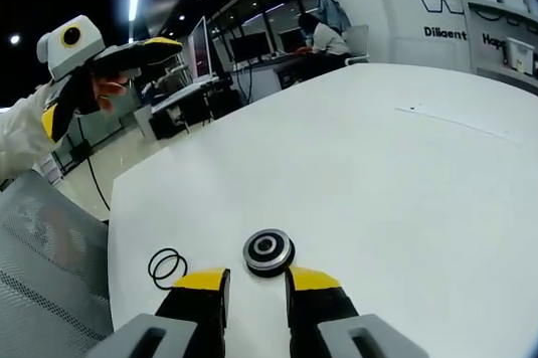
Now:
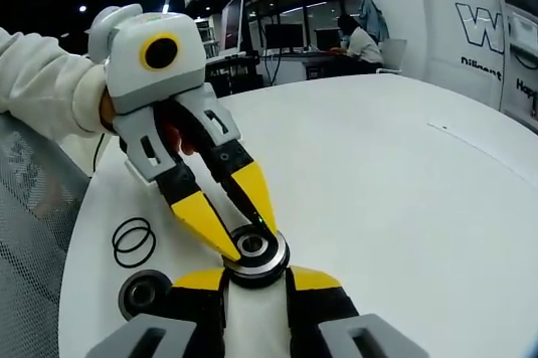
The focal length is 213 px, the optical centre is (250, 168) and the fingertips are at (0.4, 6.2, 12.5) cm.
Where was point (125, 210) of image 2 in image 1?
[153, 243]
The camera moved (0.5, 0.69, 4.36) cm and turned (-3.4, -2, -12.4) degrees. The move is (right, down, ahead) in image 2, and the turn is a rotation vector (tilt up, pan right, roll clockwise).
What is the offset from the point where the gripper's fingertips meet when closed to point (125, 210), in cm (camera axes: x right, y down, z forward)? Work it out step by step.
Match in image 1: (153, 243)
Lens distortion: too large to triangulate
Depth: about 20.0 cm
Right of the camera: about -13.6 cm
Down from the camera: about 4.6 cm
From the fingertips = (right, down, depth) - fingertips = (-13.6, 4.6, 20.0) - (0.4, 6.2, 12.5) = (-14.0, -1.6, 7.5) cm
Would the fingertips close on that exact spot? no
